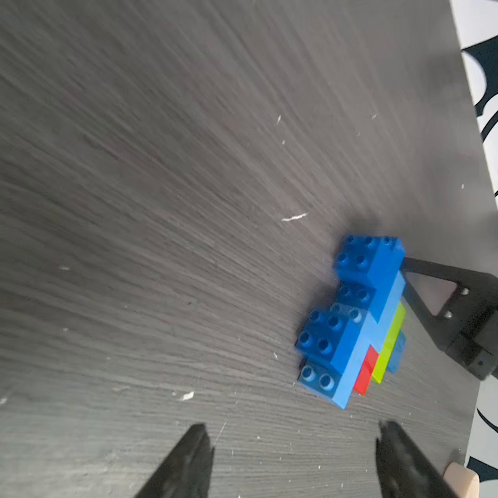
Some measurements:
Is the blue end brick @ (370, 256) left or right of the robot hand?
[A] left [B] right
Answer:
B
find the forward offset of the blue end brick @ (370, 256) from the fingertips along the gripper's axis
[A] 143 millimetres [B] 70 millimetres
Answer:
A
